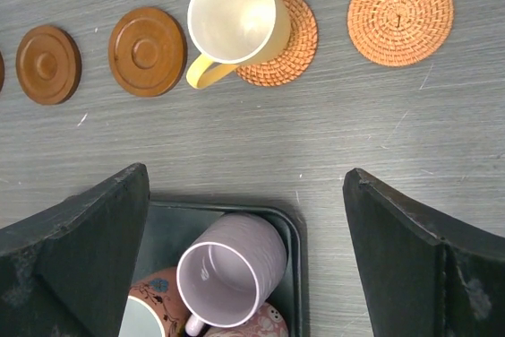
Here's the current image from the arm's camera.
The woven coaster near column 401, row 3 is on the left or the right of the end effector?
Right
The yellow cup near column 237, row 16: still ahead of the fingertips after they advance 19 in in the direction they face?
No
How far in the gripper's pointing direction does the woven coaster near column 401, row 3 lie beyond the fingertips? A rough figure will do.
Approximately 10 in
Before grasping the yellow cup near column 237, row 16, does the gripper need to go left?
Yes
